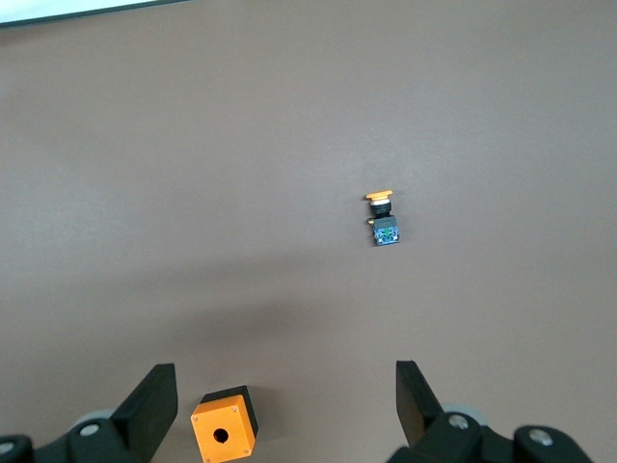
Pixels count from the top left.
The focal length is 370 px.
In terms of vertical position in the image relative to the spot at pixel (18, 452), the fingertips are further up.
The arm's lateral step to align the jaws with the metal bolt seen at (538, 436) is 68 mm to the right.
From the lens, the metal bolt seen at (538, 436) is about 94 mm away.
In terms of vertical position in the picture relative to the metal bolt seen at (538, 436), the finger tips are further up.
